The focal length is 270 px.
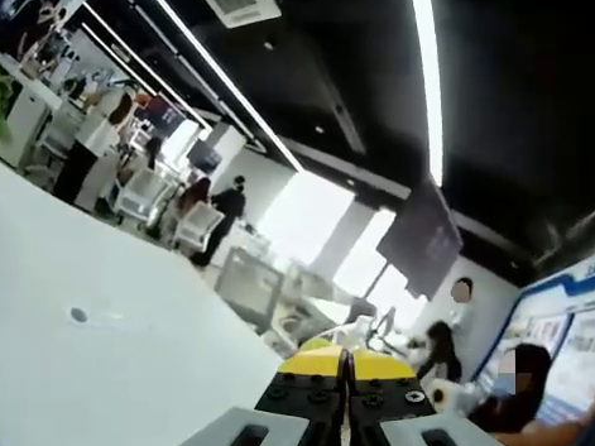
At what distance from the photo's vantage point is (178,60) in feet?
14.587

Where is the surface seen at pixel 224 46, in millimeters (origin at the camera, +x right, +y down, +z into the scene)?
(-1206, -2556, 3222)

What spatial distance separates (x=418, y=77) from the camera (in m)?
2.051

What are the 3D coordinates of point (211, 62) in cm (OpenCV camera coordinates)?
(-139.4, -235.0, 334.7)

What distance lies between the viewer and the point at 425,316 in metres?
3.780

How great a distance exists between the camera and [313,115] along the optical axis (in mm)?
3901

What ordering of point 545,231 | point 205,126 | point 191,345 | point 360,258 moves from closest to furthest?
point 191,345 → point 545,231 → point 360,258 → point 205,126

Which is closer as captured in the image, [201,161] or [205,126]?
[201,161]

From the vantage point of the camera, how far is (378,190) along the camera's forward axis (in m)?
5.005

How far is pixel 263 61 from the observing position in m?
3.169

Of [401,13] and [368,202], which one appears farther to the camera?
[368,202]

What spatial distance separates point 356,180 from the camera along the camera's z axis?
5107 millimetres

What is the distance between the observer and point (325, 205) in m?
5.557

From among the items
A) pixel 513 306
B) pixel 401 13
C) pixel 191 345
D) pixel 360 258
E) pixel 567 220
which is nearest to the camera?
pixel 191 345

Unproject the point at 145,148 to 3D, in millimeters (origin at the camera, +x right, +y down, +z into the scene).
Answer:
(-1680, -782, 2494)

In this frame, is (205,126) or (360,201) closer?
(360,201)

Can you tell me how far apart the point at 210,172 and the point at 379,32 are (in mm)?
2853

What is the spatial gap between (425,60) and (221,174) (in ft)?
20.575

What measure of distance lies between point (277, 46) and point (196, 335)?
3138 millimetres

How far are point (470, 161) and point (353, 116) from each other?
1.628m

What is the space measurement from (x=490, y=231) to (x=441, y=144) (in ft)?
6.881

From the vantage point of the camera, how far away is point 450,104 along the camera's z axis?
202.0cm

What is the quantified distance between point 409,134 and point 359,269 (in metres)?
2.670
